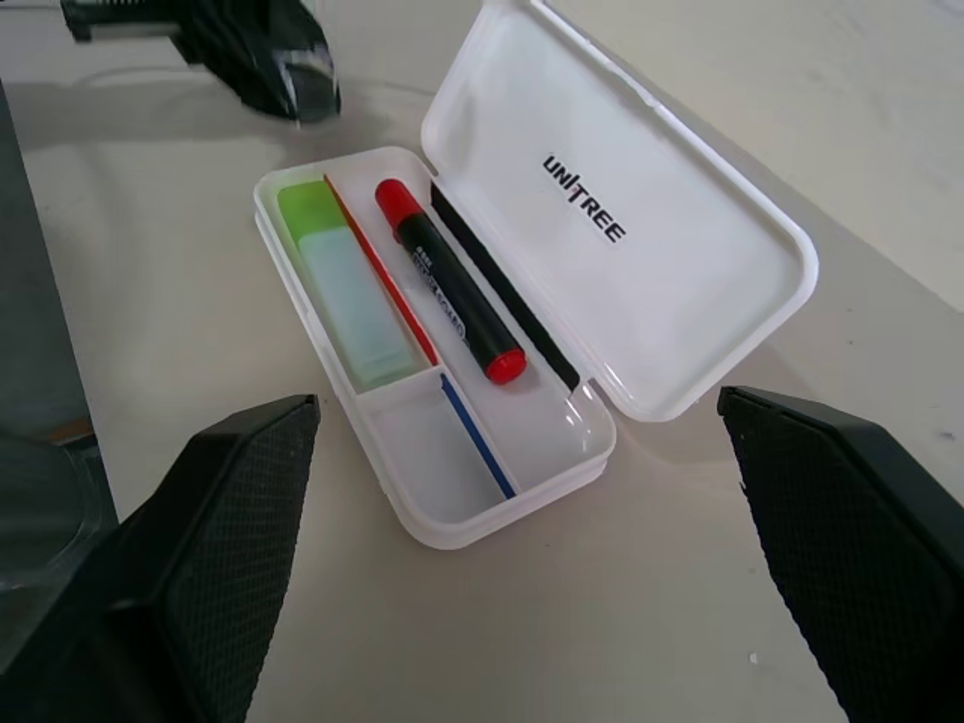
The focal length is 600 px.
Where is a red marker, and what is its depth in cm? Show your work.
Pixel: (470, 312)
Opposite edges: (432, 291), (465, 269)
Size in pixels = sqrt((465 - 432)**2 + (291 - 269)**2) = 40 px
Physical size ~ 1.8 cm
Distance from the camera = focal length * physical size / size in pixels = 600 * 1.8 / 40 = 27.0 cm
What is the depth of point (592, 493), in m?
0.23
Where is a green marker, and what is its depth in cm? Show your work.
Pixel: (363, 324)
Opposite edges: (318, 295), (371, 269)
Size in pixels = sqrt((371 - 318)**2 + (295 - 269)**2) = 59 px
Physical size ~ 2.7 cm
Distance from the camera = focal length * physical size / size in pixels = 600 * 2.7 / 59 = 27.5 cm
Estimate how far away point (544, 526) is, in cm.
22.1
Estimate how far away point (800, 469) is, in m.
0.08
